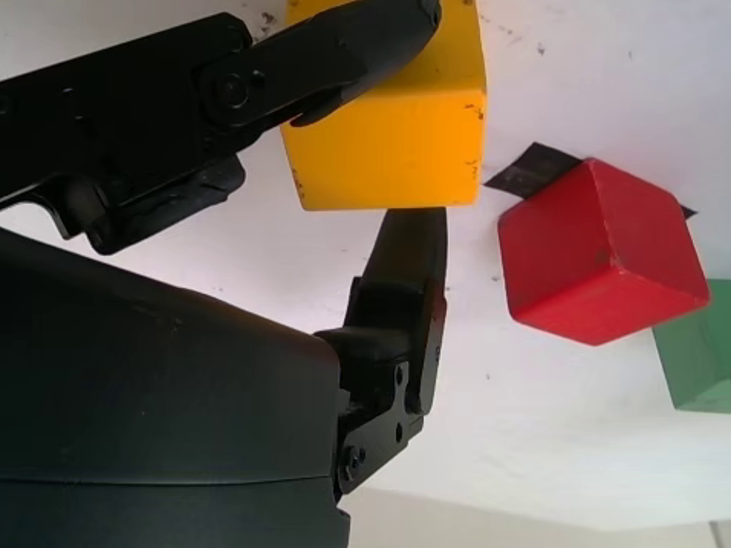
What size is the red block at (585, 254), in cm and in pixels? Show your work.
Physical span ≈ 6.7 cm
Opposite edges: (505, 283), (684, 220)
Apparent span = √((684 - 505)² + (283 - 220)²) = 190 px
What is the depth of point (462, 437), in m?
0.511
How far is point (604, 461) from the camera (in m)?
0.541
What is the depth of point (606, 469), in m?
0.560
